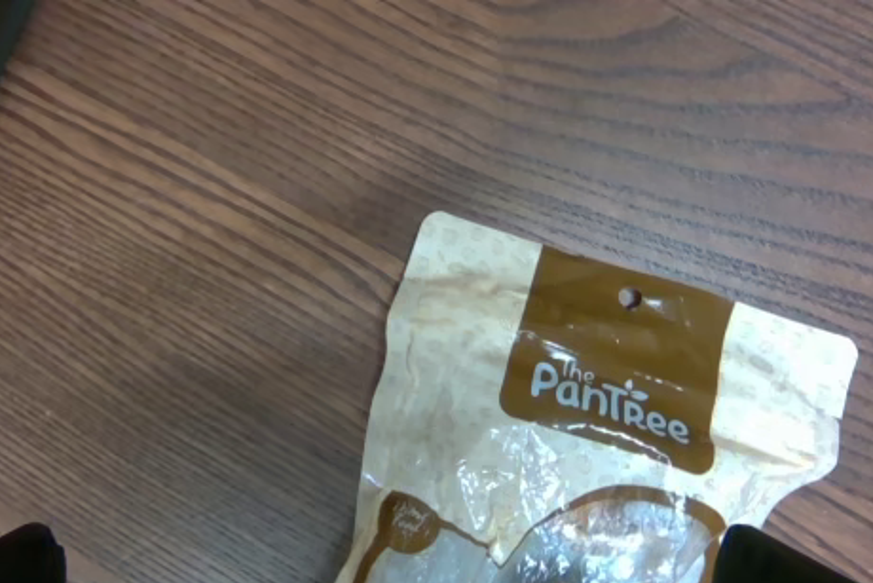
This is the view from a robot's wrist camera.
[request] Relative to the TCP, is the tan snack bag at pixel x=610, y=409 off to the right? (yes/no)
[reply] Yes
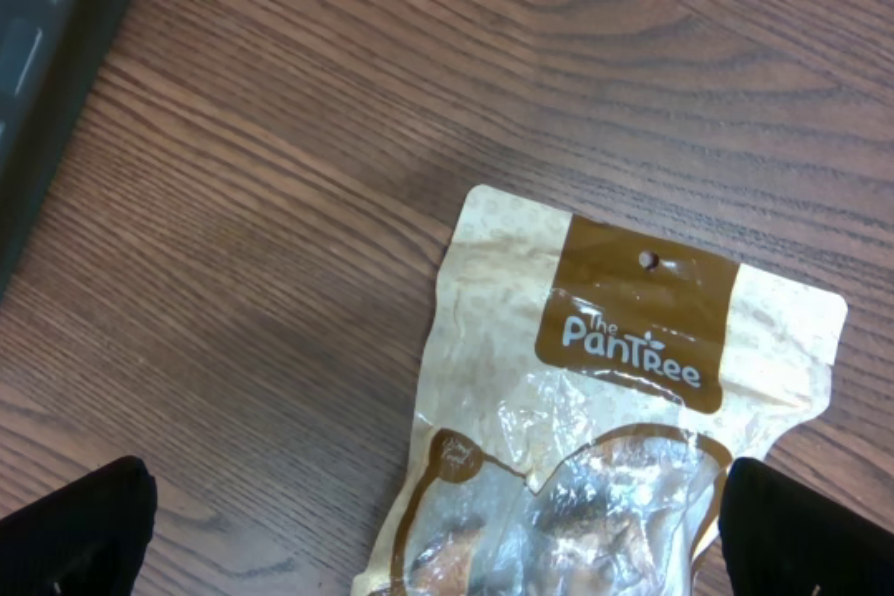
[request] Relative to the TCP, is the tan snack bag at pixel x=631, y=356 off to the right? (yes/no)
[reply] Yes
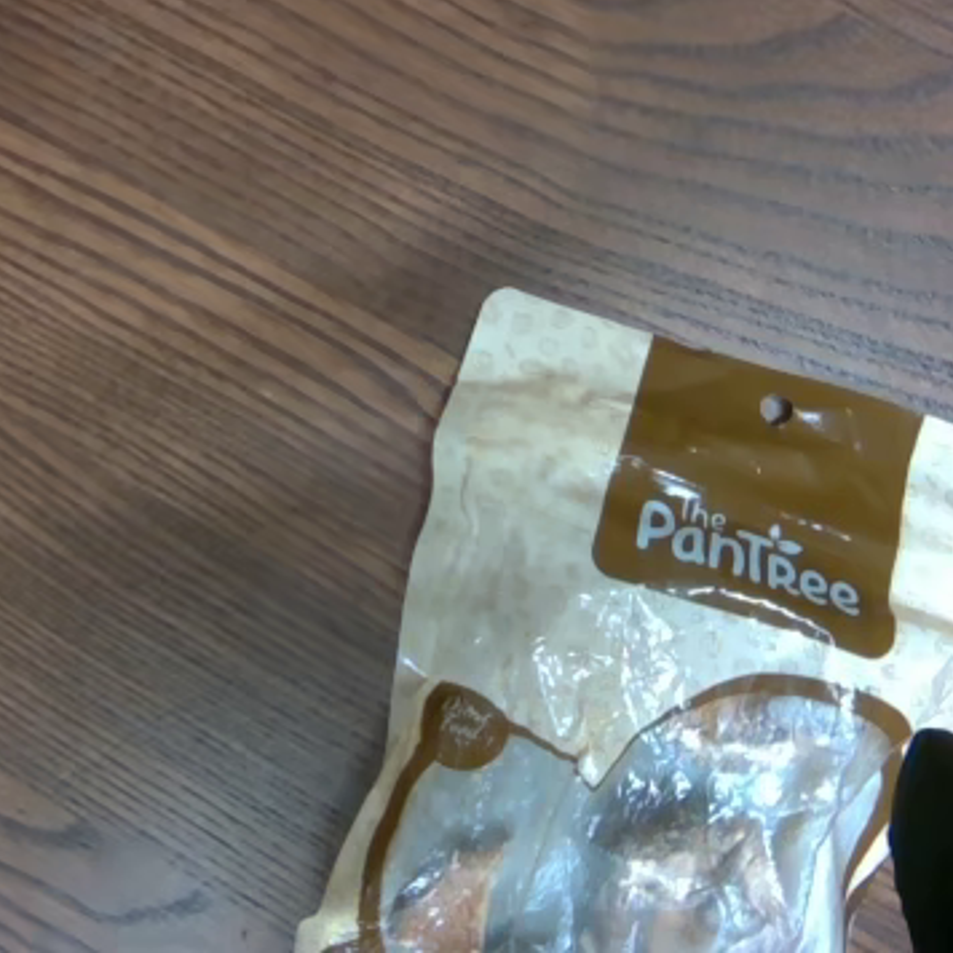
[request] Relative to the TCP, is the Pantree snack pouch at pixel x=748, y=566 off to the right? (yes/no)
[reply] Yes
